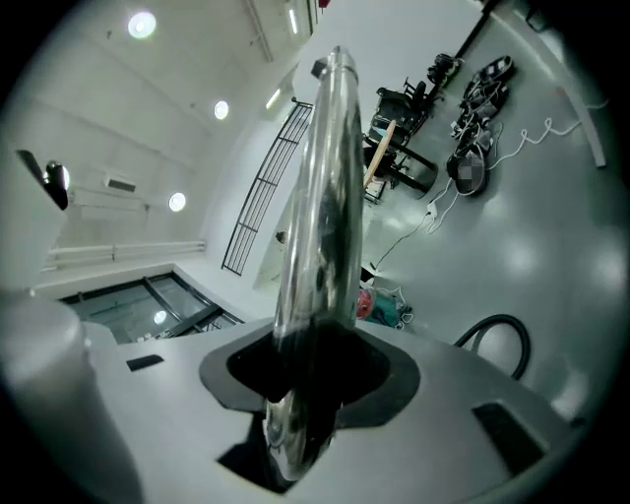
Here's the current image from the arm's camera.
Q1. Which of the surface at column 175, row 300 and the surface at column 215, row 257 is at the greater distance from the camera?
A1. The surface at column 215, row 257

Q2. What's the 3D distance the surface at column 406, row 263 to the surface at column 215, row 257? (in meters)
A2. 5.36 meters

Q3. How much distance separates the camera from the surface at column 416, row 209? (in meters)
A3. 1.65 meters

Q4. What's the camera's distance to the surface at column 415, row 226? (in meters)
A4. 1.54 meters

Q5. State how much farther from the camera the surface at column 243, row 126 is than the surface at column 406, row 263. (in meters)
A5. 2.64 meters

